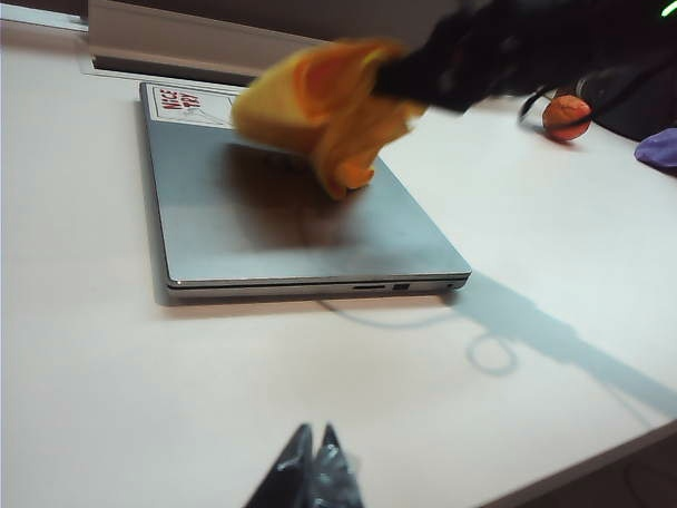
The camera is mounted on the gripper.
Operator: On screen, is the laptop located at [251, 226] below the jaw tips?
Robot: no
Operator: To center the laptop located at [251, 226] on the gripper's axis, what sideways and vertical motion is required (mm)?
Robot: left 76 mm and down 88 mm
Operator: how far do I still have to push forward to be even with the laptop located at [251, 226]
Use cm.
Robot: 26 cm
